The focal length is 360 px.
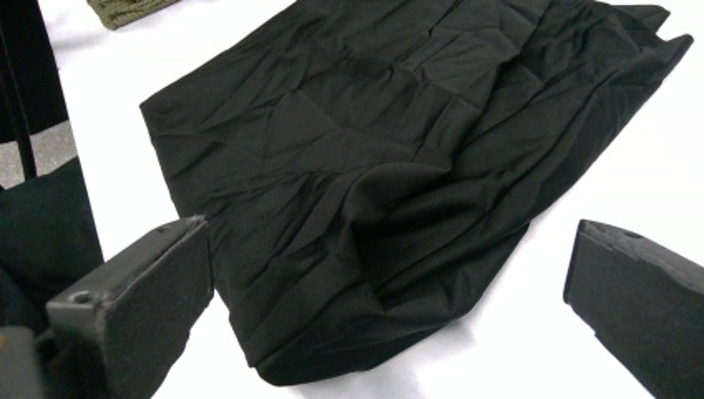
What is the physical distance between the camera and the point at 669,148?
16.6 centimetres

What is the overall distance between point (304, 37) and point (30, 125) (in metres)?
1.278

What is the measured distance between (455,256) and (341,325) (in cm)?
5.4

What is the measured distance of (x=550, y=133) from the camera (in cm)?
15.6

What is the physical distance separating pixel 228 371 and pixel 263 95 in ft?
0.483

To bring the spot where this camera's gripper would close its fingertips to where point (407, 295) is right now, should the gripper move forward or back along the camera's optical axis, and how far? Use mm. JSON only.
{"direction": "forward", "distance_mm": 25}

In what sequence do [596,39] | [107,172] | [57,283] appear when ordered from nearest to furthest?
1. [596,39]
2. [107,172]
3. [57,283]

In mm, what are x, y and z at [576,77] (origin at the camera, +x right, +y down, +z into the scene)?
(107, -58, 170)

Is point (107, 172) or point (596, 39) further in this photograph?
point (107, 172)

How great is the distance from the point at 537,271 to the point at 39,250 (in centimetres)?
32.8

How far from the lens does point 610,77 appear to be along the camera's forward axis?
0.168 metres

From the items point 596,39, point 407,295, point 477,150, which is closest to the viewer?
point 407,295

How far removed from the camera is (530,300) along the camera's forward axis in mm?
136

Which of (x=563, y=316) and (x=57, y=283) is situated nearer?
(x=563, y=316)

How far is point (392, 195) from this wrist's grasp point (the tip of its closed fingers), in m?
0.026

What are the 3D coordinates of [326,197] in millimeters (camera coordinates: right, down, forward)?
(-9, -1, 130)

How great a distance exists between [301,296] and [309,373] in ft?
0.088

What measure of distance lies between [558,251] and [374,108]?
4.18 inches

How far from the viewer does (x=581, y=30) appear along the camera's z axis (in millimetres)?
193

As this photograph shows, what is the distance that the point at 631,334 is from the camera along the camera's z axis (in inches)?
2.74

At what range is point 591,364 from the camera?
0.121m

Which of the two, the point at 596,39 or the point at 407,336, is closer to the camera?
the point at 407,336

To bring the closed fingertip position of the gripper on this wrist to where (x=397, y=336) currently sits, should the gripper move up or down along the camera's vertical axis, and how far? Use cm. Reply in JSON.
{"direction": "down", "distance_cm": 4.0}

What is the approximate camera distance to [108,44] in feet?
0.980

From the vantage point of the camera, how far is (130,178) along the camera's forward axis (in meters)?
0.204

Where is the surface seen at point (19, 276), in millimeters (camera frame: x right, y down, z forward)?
(-238, 56, 257)

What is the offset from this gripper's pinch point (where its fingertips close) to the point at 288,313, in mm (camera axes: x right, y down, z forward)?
(-30, 31, 6)
